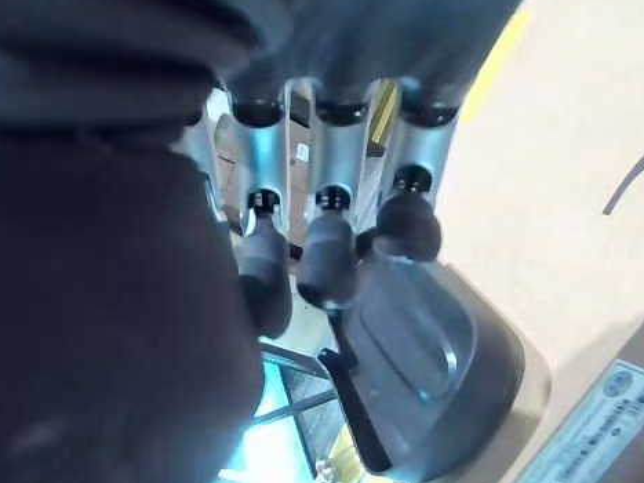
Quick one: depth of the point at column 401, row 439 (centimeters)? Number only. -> 31.7
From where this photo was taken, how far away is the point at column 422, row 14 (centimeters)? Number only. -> 7.8
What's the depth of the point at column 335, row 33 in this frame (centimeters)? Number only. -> 8.0
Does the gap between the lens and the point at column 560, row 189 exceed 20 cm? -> yes
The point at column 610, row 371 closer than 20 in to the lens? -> yes
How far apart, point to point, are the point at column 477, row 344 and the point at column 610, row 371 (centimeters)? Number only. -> 6.3
